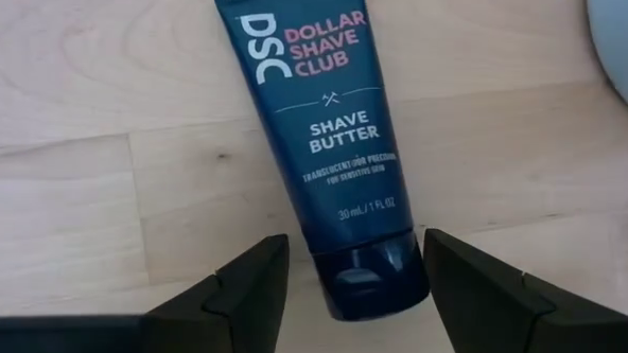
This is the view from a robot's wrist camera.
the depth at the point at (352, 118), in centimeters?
about 8.0 centimeters

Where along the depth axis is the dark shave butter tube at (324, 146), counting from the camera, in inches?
about 3.1 inches

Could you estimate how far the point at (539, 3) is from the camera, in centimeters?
about 9.9 centimeters

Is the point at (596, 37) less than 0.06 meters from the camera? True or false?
false

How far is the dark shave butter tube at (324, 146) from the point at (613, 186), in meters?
about 0.087 meters

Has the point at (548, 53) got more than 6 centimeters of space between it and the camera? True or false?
true

